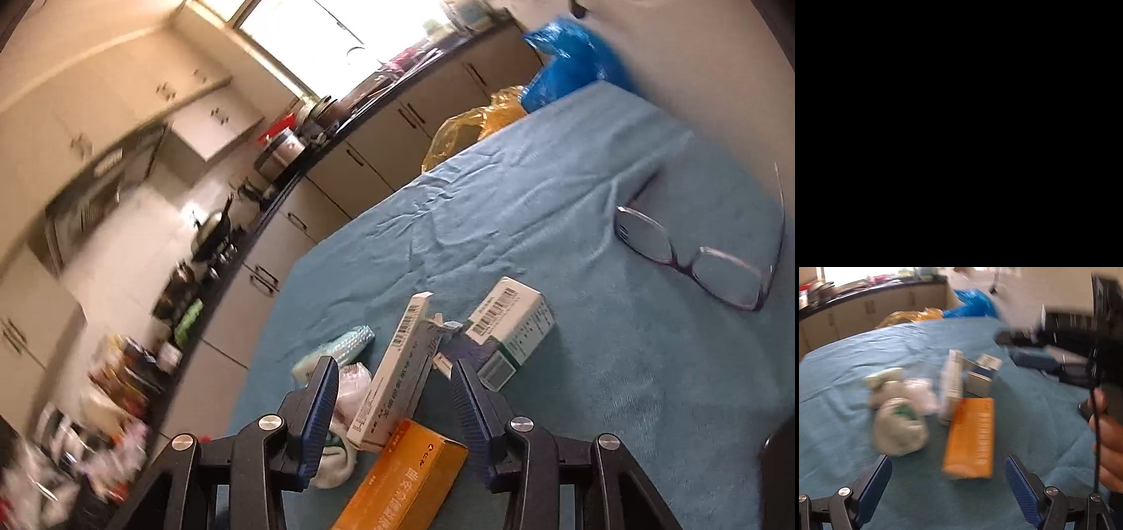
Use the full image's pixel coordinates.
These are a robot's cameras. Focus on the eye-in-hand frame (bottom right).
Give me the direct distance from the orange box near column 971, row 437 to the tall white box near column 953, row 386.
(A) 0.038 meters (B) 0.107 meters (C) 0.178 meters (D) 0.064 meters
D
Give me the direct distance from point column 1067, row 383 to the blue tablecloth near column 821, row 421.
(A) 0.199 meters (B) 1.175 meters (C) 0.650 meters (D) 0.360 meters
D
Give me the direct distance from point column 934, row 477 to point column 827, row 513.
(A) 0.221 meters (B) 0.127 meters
B
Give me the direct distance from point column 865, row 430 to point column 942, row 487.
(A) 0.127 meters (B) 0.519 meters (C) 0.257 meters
A
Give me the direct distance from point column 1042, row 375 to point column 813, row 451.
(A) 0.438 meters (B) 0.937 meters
A
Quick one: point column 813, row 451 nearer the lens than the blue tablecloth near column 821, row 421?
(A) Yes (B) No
A
